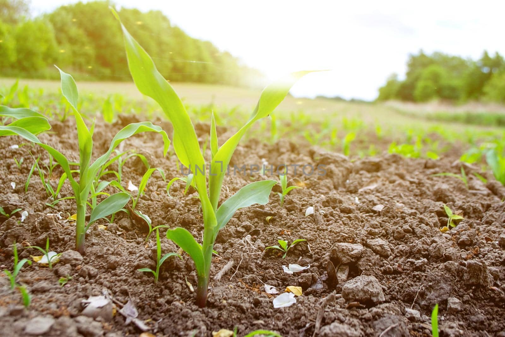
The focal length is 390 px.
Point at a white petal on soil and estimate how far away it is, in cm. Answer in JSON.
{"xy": [98, 308], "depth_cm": 25.6}
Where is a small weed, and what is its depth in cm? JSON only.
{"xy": [285, 246], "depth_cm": 34.8}
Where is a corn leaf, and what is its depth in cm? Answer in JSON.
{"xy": [175, 116], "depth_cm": 24.6}
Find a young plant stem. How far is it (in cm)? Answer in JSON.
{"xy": [80, 228], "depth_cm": 31.1}
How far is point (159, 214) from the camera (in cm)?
38.3
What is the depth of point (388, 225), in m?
0.397
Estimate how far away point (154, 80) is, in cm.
23.3
